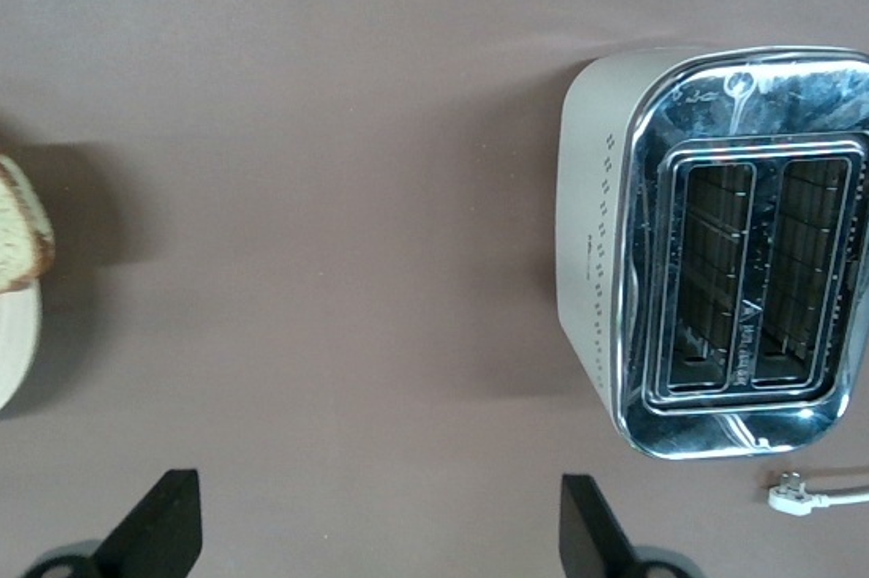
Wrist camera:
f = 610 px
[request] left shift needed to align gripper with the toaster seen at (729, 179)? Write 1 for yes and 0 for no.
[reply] 0
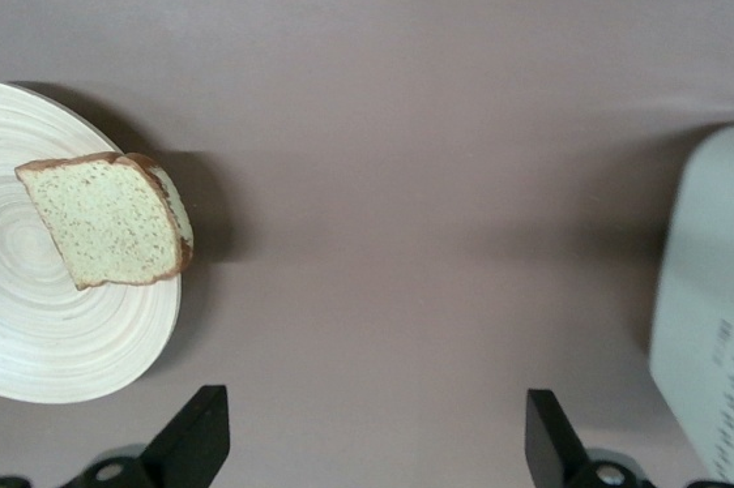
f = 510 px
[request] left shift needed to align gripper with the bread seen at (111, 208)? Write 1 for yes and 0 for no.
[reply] 1
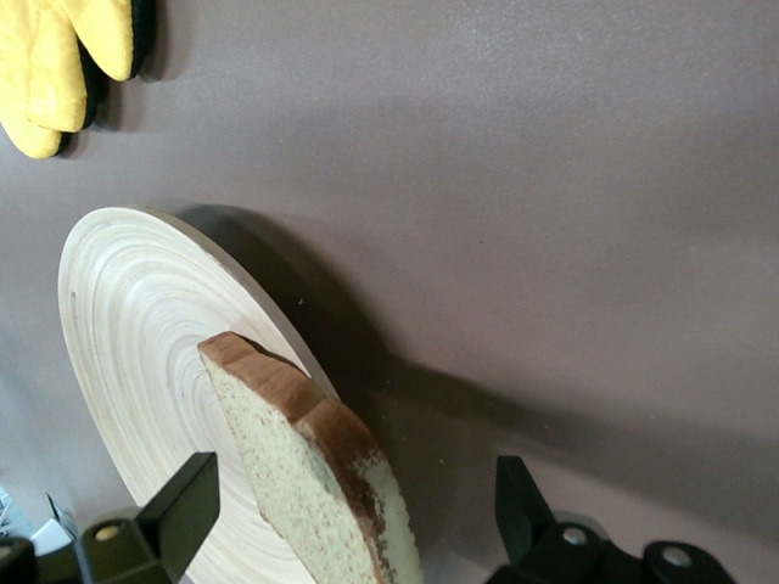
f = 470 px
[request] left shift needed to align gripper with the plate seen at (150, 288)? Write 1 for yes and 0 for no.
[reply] 1
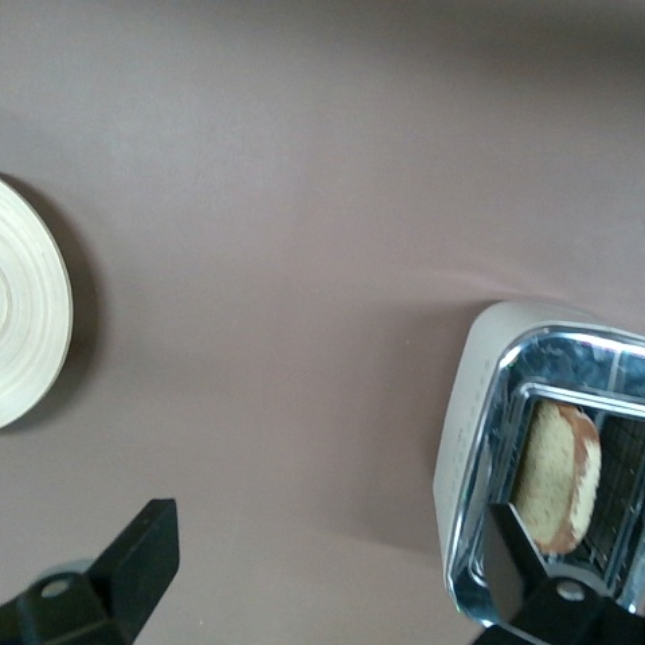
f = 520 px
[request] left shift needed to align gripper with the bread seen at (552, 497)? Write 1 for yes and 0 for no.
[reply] 0
